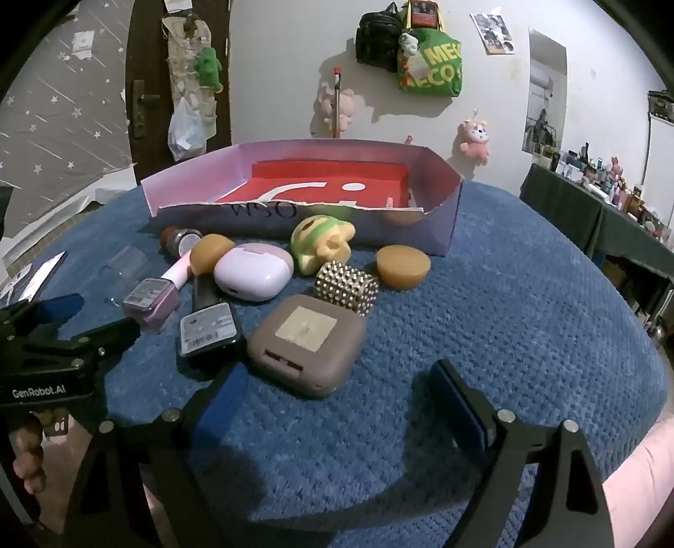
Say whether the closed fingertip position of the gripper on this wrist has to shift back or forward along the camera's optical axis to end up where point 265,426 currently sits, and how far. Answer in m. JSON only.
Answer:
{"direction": "back", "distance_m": 0.032}

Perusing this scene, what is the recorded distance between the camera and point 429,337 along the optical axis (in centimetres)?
13.8

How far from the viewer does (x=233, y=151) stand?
1.185ft

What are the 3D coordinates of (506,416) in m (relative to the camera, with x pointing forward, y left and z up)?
(0.065, -0.056, -0.041)

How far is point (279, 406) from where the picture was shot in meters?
0.106

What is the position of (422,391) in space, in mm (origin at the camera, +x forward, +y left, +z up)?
(111, -40, -47)

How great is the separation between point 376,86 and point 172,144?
40.72 inches

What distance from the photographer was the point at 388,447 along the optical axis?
0.300 ft

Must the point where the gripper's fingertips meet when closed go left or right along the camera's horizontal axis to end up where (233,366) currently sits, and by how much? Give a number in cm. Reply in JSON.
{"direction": "left", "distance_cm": 4.5}

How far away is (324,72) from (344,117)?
322 millimetres

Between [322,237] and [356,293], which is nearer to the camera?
[356,293]

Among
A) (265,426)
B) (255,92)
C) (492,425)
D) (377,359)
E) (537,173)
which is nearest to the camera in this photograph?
(492,425)

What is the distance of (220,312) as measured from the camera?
12.4 centimetres

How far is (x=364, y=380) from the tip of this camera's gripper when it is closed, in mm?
17

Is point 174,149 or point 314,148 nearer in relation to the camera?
point 314,148

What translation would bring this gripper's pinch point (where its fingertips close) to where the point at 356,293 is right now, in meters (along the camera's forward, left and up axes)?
(0.008, -0.009, 0.036)

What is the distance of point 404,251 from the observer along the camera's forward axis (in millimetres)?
180

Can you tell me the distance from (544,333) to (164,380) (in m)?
0.236

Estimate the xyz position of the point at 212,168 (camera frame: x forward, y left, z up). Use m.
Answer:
(0.322, 0.188, 0.186)

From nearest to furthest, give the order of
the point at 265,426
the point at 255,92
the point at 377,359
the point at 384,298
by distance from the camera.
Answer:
the point at 265,426 < the point at 377,359 < the point at 384,298 < the point at 255,92

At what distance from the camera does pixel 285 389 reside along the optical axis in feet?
0.370

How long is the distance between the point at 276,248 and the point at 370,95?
4.484ft

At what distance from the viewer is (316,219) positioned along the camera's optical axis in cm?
17.6

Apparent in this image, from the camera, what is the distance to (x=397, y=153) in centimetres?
34.3

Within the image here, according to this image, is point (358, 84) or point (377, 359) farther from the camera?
point (358, 84)

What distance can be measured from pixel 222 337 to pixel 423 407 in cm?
9.8

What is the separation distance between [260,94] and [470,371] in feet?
5.375
